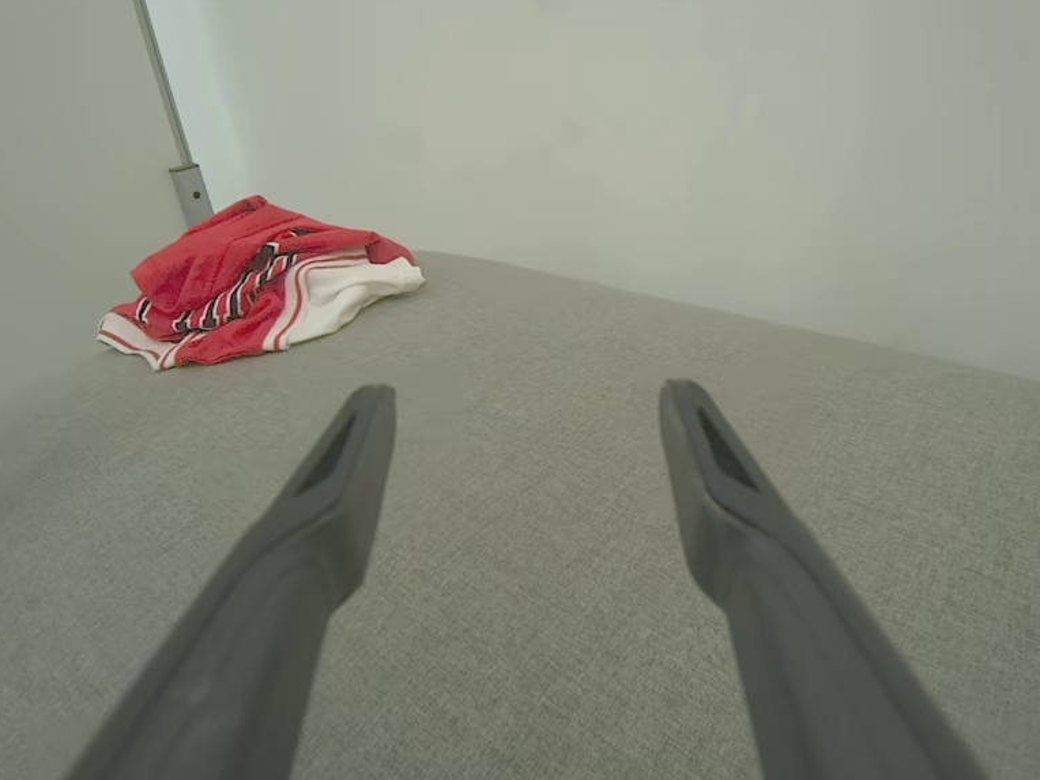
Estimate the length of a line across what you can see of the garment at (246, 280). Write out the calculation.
Real size ≈ 22.1 cm
Opposite edges: (98, 333), (376, 234)
Size in the image = √((376 − 98)² + (333 − 234)²) = 295 px
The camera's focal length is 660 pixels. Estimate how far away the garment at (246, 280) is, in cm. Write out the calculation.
Depth = focal length × real size ÷ size in the image = 660 × 22.1 ÷ 295 = 49.4 cm
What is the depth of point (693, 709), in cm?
18.9
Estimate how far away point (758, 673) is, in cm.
7.1
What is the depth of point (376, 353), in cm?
41.4
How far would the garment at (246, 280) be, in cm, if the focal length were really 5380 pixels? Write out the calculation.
Depth = focal length × real size ÷ size in the image = 5380 × 22.1 ÷ 295 = 403.0 cm
